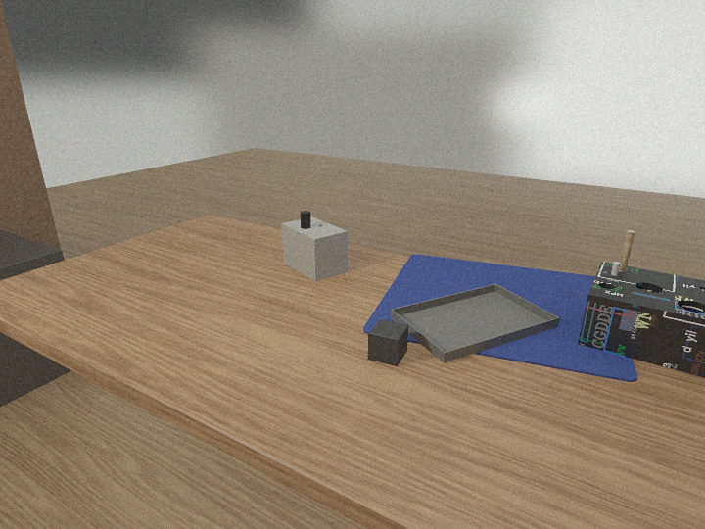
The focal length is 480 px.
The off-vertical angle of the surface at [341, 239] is 0 degrees.
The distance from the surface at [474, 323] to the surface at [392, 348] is 15 centimeters.
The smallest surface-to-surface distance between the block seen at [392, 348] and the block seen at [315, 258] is 21 centimeters.
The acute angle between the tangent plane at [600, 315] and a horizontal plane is 90 degrees.
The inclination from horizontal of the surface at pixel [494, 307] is 0 degrees.
